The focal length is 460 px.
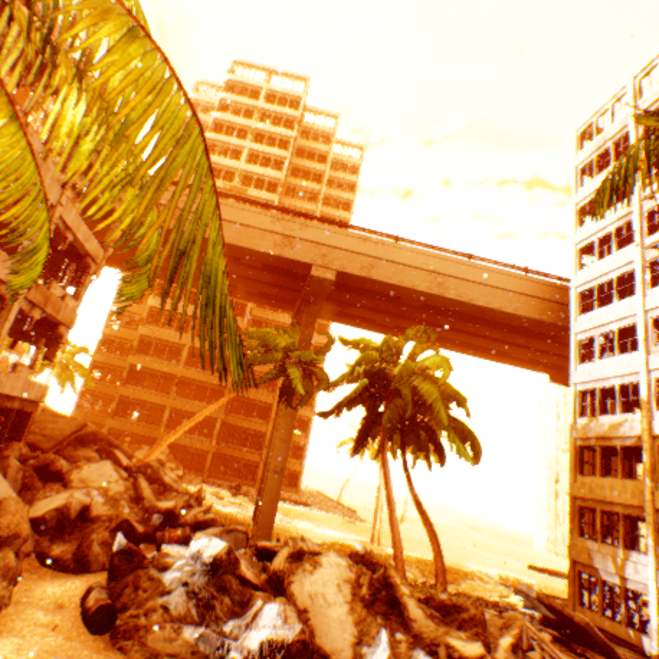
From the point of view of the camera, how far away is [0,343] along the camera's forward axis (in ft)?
42.3

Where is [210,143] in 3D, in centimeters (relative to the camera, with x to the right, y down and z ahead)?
(-1390, -2177, 5038)

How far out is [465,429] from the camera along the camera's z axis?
25.0 metres

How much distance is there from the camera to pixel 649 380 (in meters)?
23.6

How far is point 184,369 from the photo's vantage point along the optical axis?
4386cm

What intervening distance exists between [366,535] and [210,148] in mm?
42084

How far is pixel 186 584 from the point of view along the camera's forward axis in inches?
371

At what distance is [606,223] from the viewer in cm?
2835

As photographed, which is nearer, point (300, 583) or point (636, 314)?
point (300, 583)

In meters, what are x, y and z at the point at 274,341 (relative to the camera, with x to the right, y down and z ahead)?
(-2.95, 0.51, 23.51)

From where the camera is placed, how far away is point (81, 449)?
2174cm

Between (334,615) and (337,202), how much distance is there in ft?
197

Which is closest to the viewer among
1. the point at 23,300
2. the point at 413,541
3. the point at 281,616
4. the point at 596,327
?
the point at 281,616

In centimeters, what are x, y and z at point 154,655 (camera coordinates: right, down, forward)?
(-304, 551, 815)

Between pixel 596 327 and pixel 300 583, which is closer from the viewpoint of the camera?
pixel 300 583

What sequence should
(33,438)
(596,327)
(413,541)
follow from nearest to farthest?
(33,438) → (596,327) → (413,541)

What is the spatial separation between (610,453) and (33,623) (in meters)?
28.6

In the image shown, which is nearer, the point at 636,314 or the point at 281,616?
the point at 281,616

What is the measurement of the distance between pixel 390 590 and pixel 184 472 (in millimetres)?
31871

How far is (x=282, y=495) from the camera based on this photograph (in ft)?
152

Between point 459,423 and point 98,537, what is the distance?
18237 mm

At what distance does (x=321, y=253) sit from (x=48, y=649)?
84.8 feet

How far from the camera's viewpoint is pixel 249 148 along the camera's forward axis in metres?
51.0
